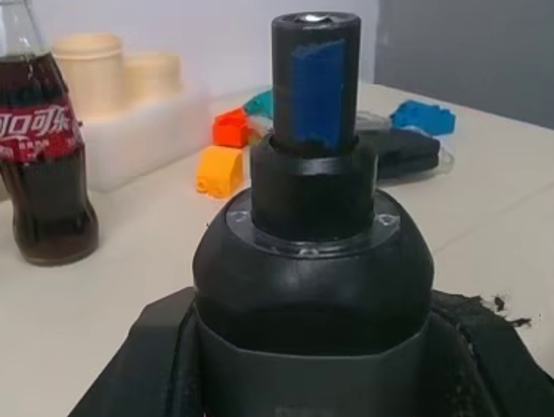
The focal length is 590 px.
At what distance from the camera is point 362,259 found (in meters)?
0.074

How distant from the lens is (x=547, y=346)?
30.8cm

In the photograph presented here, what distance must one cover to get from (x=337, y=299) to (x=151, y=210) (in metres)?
0.406

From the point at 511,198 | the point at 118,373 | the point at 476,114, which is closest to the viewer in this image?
the point at 118,373

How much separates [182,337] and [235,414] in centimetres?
1.4

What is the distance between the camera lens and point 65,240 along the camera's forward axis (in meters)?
0.385

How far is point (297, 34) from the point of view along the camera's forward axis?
0.229ft

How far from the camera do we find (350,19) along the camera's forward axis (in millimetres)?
71

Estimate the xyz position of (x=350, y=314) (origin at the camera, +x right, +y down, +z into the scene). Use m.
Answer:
(0.009, 0.013, 0.072)

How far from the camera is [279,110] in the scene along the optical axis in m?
0.075

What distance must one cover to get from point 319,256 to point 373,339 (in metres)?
0.012

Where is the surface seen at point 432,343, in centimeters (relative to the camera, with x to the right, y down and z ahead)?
(2.2, 1.9, 8.3)

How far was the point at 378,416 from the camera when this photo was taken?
78 mm

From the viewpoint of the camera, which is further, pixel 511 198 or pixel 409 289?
pixel 511 198

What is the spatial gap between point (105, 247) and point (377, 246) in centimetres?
36.3

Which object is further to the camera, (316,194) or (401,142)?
(401,142)

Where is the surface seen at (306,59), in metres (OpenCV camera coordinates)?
(0.003, -0.017, 0.070)

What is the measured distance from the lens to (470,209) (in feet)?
1.525

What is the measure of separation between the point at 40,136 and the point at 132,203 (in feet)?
0.426

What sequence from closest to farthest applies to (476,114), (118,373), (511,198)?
(118,373)
(511,198)
(476,114)

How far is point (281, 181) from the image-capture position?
0.074m

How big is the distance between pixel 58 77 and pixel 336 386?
0.337m

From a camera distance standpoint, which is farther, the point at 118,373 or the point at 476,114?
the point at 476,114
